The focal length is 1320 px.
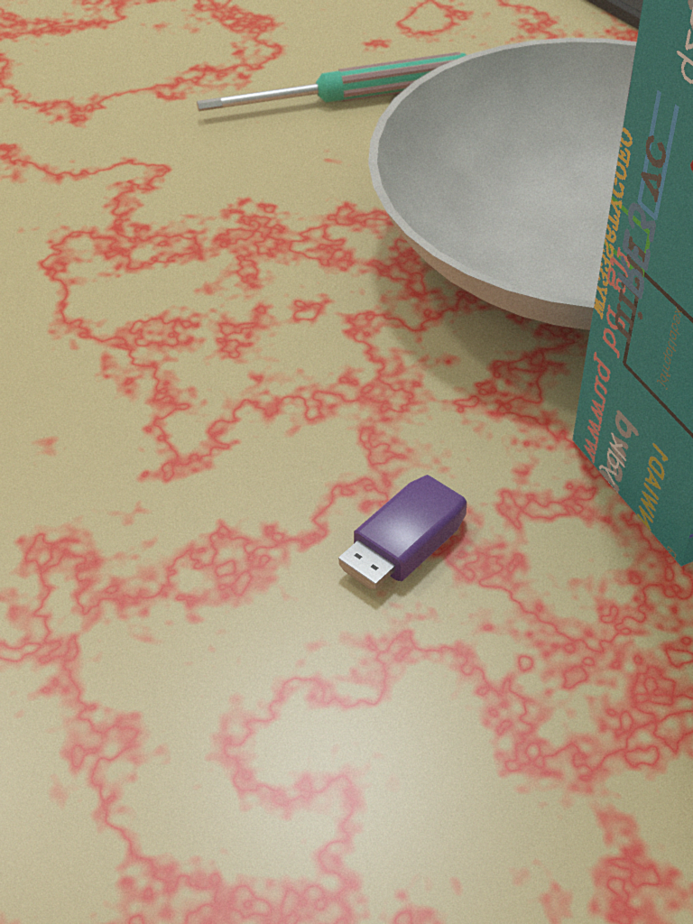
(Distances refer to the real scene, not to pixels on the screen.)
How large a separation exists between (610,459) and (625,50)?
195mm

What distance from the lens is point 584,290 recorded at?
0.46 metres

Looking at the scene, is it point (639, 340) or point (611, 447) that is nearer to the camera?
point (639, 340)

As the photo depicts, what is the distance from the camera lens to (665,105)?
0.31m

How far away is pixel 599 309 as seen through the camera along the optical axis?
1.224 ft

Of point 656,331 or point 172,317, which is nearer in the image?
point 656,331

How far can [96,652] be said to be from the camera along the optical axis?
0.36 metres

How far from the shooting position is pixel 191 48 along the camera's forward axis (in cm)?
58.4

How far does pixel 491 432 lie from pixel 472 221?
105 mm

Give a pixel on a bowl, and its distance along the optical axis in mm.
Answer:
(510, 170), 506 mm

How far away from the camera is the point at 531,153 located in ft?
1.68

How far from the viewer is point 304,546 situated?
38.8cm

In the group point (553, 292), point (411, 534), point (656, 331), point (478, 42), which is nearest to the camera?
point (656, 331)

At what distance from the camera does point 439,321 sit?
1.496ft

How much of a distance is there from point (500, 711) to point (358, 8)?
0.38 metres

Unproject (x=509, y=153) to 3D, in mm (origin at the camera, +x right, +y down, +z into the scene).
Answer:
(63, -119, 509)

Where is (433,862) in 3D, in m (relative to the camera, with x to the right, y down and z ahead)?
(0.021, 0.097, 0.320)

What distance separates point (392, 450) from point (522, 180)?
0.15 meters
